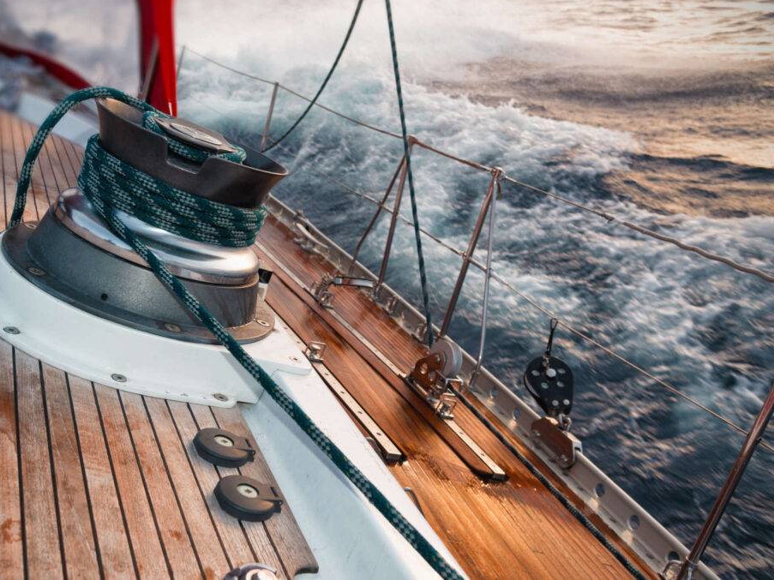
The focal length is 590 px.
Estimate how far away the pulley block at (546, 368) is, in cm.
196.0
